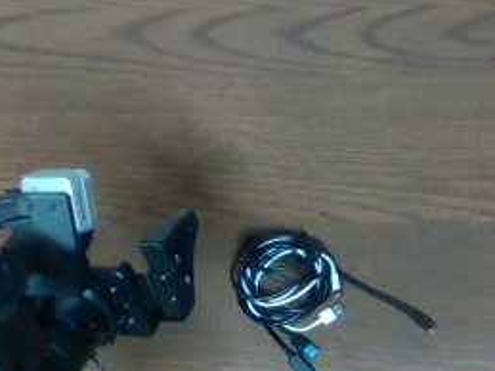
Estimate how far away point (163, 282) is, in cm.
61.4
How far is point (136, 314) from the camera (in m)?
0.616
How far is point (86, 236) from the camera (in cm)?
70.4
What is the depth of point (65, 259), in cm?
61.6
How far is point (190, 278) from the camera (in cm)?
64.7
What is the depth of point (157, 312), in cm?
63.7
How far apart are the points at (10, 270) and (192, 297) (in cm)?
15.9
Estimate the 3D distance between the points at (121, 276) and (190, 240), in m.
0.086
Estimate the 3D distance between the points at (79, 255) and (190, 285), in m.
0.082
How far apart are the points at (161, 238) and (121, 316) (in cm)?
6.4
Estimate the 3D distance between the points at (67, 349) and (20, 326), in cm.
7.1
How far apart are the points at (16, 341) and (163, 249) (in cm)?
12.6
